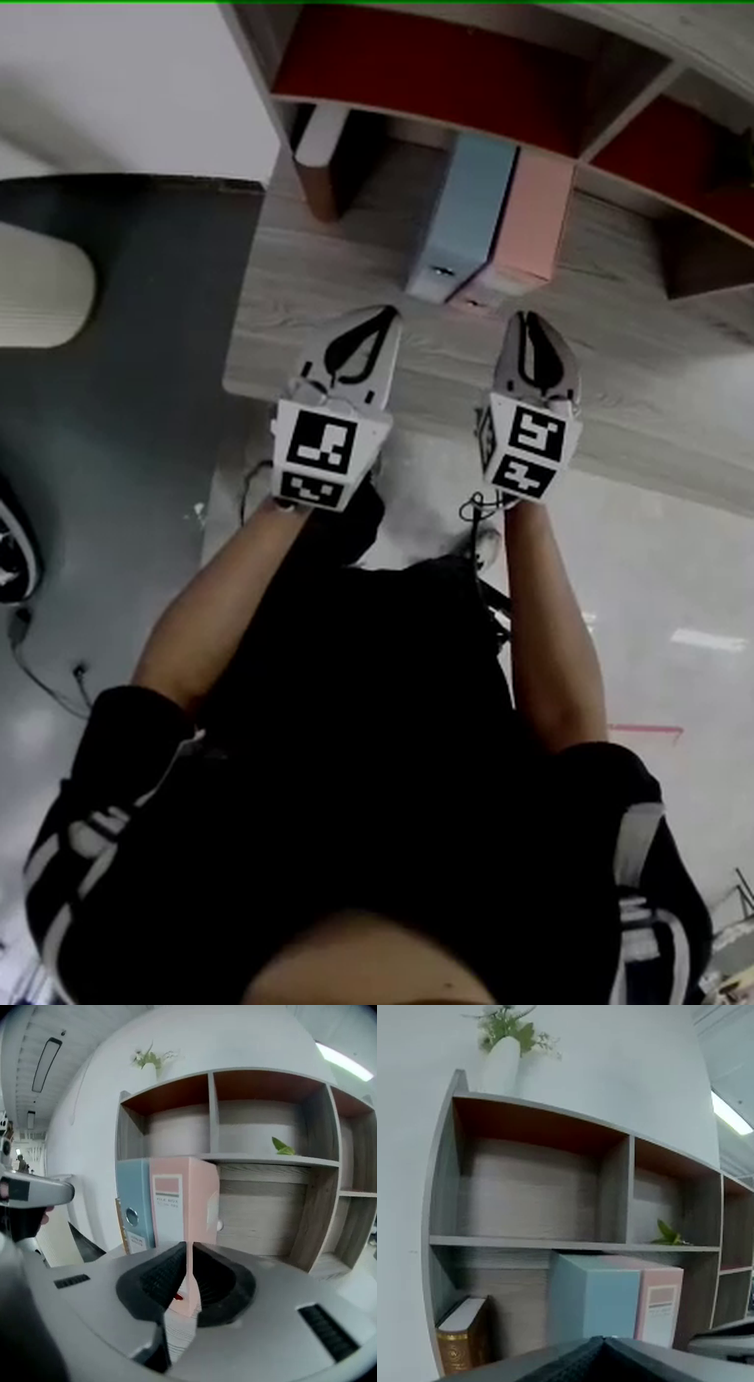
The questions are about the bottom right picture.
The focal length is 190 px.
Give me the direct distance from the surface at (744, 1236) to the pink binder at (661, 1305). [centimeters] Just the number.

61.7

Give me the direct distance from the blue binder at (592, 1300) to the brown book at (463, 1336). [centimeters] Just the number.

18.2

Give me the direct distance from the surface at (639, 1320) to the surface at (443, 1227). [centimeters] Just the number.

31.1

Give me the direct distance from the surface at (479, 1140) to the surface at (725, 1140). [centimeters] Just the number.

365.7

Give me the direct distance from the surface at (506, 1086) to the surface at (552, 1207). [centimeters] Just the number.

26.0

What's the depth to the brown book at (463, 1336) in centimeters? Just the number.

19.0

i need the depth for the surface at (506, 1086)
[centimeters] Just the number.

35.9

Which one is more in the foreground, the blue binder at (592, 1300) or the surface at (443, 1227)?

blue binder at (592, 1300)

